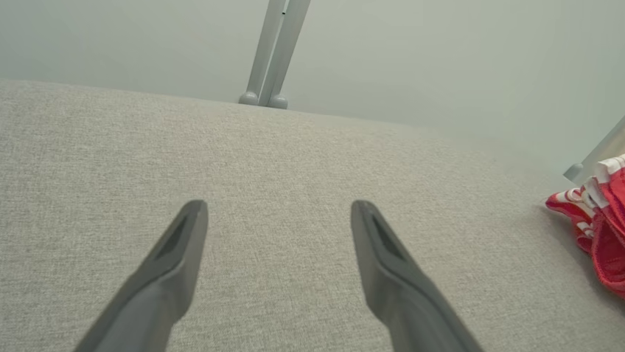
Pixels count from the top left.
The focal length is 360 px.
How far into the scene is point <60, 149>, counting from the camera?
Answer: 0.240 meters
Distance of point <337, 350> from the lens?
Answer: 0.199 meters
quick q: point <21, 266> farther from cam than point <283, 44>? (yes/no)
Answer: no
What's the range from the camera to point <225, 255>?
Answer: 0.218 meters
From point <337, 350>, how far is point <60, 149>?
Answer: 0.234 meters
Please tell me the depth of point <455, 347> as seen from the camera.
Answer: 0.065 meters
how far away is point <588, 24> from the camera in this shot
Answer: 0.916 meters
